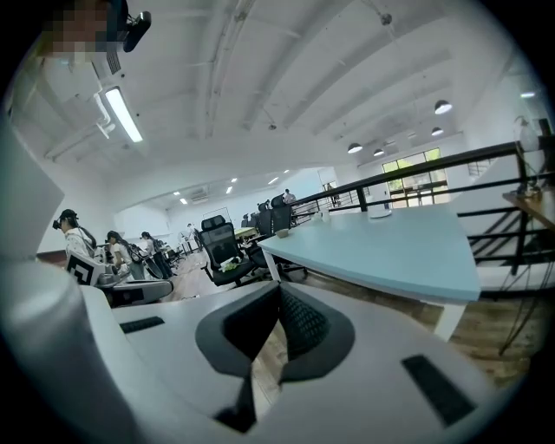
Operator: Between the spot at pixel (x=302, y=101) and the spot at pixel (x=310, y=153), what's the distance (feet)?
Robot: About 6.6 feet apart.
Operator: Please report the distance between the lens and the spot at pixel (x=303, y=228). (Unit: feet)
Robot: Roughly 3.7 feet.
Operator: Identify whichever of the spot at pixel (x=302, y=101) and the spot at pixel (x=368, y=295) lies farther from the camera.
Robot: The spot at pixel (x=302, y=101).
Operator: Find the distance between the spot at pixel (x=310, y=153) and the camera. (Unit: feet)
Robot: That's 15.7 feet.
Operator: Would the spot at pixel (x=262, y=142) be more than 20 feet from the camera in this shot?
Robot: no
